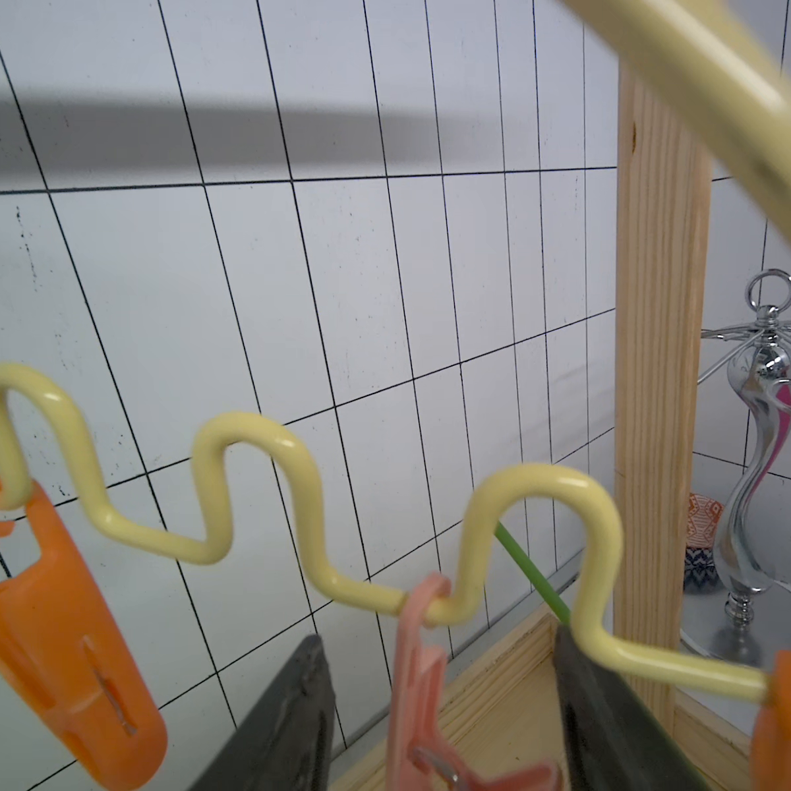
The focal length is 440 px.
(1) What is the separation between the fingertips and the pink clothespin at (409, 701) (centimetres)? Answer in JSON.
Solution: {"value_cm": 1.1}
